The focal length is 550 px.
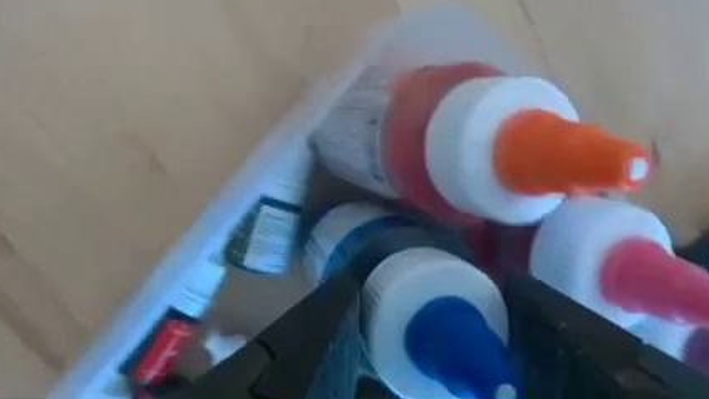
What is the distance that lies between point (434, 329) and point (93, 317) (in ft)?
0.407

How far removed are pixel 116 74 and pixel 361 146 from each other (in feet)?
0.249

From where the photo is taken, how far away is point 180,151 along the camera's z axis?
6.73 inches

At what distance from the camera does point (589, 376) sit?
67 millimetres

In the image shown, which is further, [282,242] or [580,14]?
[580,14]

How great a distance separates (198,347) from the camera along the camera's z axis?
6.93 inches

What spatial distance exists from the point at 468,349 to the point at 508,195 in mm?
39

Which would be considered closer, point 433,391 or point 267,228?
point 433,391

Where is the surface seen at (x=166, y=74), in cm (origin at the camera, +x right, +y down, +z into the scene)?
(-5.6, -3.7, 16.5)

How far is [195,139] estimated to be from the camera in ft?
0.564

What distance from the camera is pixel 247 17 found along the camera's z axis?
17.0 centimetres

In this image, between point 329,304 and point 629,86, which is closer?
point 329,304

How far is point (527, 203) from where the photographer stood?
0.114 m

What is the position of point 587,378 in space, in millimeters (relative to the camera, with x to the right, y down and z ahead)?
(30, 23, 67)

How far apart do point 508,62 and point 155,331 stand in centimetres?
15.1

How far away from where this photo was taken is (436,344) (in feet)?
0.295

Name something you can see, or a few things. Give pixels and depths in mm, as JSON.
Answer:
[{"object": "orange-tipped bottle", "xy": [517, 148], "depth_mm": 108}]

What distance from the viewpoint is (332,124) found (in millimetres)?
159
